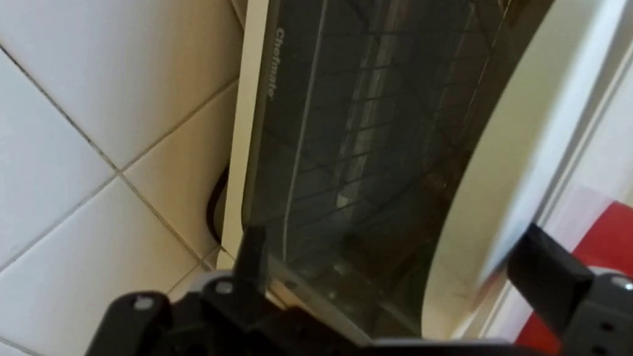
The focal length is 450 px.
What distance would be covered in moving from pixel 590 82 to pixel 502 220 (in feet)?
0.157

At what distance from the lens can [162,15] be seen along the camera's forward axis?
0.248 metres

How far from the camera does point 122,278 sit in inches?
12.01

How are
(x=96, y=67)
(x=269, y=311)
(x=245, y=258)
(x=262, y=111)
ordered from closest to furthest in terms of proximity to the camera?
1. (x=269, y=311)
2. (x=245, y=258)
3. (x=96, y=67)
4. (x=262, y=111)

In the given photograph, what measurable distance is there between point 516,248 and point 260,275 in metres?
0.089

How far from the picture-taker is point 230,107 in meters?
0.313

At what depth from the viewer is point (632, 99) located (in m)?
0.172

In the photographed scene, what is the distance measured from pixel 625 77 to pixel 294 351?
0.435 feet

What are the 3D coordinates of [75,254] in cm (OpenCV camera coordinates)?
(-14.7, 4.7, 27.3)

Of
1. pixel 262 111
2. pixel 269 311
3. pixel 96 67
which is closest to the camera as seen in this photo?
pixel 269 311

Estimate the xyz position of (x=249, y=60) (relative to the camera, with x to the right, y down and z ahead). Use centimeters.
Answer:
(-3.7, -6.5, 25.2)

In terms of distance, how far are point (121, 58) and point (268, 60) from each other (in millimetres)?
79

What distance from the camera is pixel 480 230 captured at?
15.1 cm

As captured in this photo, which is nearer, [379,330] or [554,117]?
[554,117]

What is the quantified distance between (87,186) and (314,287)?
15.3cm

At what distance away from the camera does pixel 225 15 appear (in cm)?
27.7

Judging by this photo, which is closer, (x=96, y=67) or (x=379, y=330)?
(x=96, y=67)

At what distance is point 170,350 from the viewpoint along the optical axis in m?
0.109

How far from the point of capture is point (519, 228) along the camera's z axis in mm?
152

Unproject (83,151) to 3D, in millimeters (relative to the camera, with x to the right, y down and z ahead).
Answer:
(-130, -15, 249)

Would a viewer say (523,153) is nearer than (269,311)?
No

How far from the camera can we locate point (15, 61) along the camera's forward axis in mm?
207

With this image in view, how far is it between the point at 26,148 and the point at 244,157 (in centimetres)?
11.5
